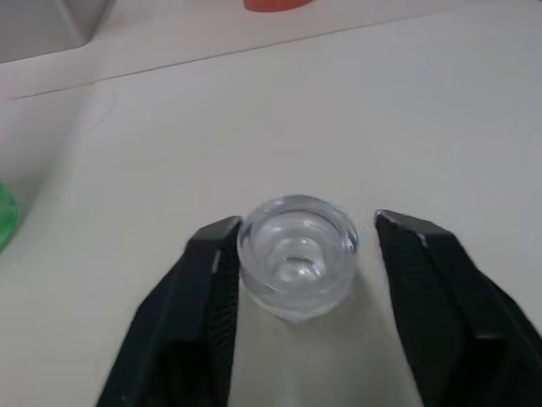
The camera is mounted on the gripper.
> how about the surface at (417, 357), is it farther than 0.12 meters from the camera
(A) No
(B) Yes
(A) No
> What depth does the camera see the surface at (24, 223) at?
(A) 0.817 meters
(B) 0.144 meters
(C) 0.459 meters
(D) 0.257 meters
(B) 0.144 meters
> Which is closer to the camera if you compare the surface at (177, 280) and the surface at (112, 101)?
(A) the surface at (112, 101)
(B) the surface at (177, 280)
(B) the surface at (177, 280)
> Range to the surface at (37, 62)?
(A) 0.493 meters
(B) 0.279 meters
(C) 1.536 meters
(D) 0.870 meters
(B) 0.279 meters
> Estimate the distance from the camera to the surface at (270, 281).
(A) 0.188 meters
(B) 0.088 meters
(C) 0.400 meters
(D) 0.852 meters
(B) 0.088 meters
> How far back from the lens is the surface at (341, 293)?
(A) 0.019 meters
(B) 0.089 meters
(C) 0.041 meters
(B) 0.089 meters
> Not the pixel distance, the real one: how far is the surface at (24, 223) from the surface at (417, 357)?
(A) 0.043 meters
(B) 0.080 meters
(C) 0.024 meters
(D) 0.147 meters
(D) 0.147 meters
